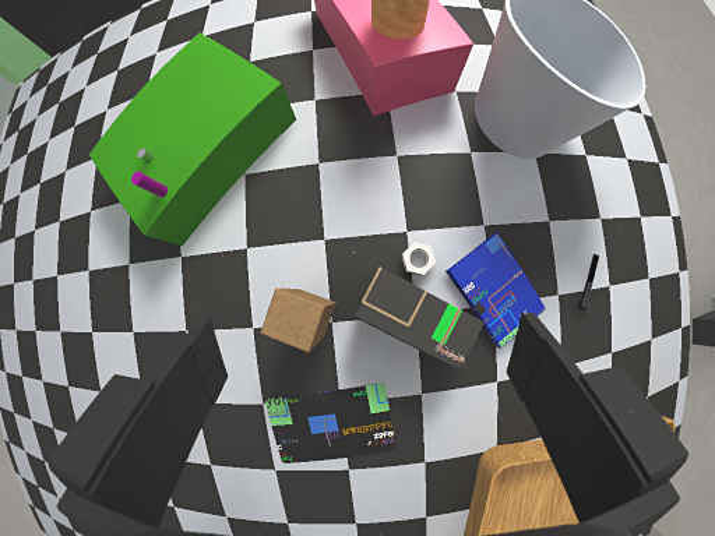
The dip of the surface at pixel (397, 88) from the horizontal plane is 90 degrees.
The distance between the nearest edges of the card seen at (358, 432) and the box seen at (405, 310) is 0.036 metres.
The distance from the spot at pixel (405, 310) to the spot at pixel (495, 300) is 0.077 metres.
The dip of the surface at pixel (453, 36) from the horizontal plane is 0 degrees.
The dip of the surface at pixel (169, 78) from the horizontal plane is 0 degrees.
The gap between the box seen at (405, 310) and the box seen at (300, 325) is 0.015 metres.
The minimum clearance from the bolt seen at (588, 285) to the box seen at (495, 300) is 0.033 metres.
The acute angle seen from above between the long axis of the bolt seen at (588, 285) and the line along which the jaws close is 66 degrees.
